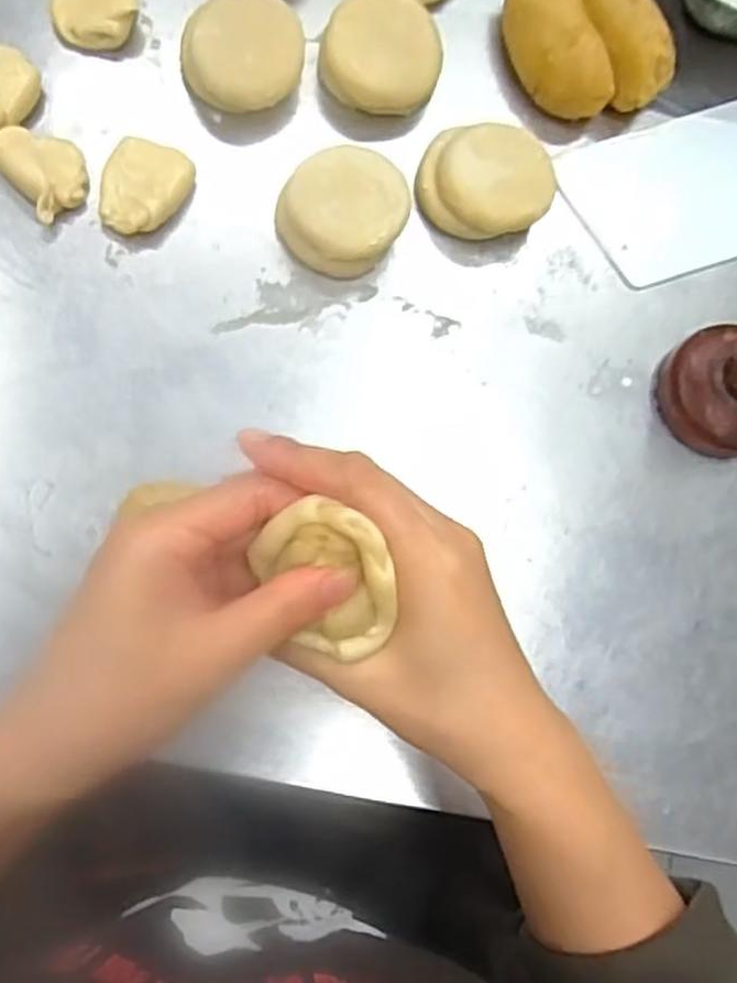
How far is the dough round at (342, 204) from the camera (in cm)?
41.6
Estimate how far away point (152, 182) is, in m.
0.405
